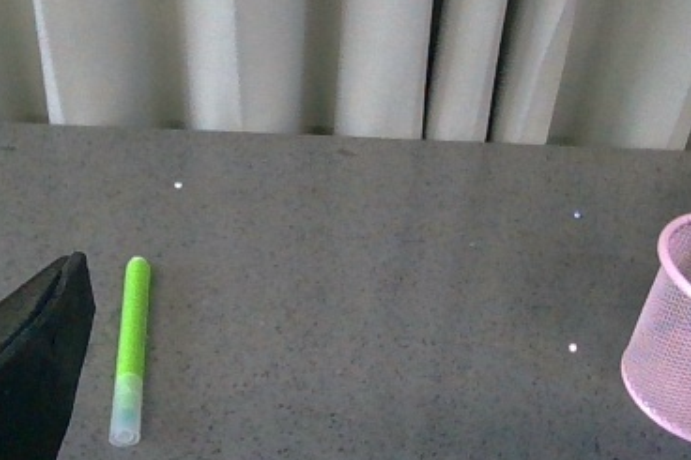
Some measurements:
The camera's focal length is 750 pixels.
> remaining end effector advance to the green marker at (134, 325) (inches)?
9.9 in in the pointing direction.
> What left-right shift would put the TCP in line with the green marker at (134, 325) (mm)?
Best guess: 119 mm to the left.
